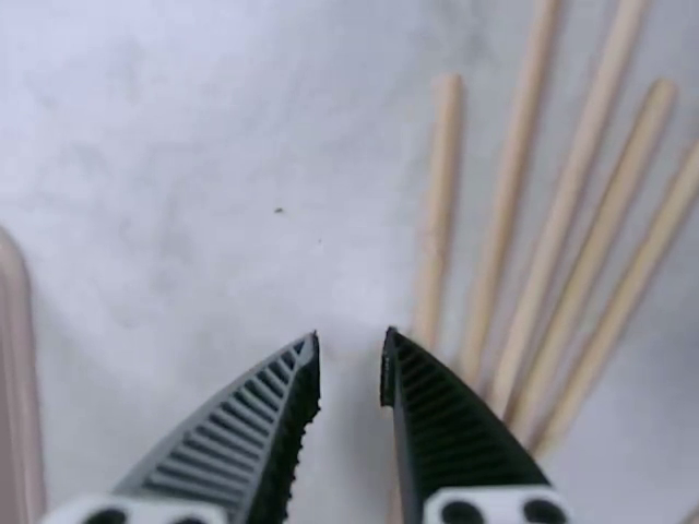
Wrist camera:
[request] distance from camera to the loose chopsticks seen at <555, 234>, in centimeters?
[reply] Approx. 11.7cm.
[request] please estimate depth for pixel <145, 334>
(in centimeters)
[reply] Approx. 14.4cm.
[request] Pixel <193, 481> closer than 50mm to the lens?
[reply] No.
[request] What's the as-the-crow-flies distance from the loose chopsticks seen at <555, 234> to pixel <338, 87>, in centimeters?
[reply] Approx. 6.2cm.
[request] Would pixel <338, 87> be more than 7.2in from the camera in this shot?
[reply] No.
